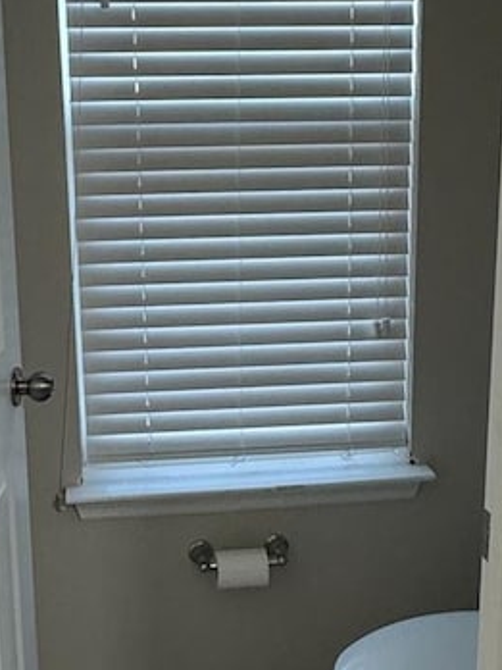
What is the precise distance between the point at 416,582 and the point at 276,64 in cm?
116

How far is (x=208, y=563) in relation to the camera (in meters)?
2.24

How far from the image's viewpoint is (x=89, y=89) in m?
2.00

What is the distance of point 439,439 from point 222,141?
0.79 m

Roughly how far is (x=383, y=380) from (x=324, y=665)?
2.16 ft

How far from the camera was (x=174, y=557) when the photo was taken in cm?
226

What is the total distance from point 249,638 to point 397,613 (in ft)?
1.09

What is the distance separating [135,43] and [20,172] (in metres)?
0.33

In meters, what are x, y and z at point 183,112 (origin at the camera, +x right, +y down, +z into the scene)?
(-0.13, -0.43, 2.04)

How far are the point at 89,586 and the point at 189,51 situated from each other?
1.12m

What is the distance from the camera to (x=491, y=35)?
211 centimetres

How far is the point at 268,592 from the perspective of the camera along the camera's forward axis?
2329 mm

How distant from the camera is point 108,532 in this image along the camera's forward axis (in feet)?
7.29

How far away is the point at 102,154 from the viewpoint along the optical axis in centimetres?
204

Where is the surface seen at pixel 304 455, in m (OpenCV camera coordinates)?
(0.11, 0.25, 2.29)

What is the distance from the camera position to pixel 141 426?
2.20 metres

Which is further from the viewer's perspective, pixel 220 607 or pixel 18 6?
pixel 220 607

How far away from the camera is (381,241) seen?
218 cm

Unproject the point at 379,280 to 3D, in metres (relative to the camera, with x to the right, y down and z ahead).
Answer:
(0.26, -0.11, 2.20)
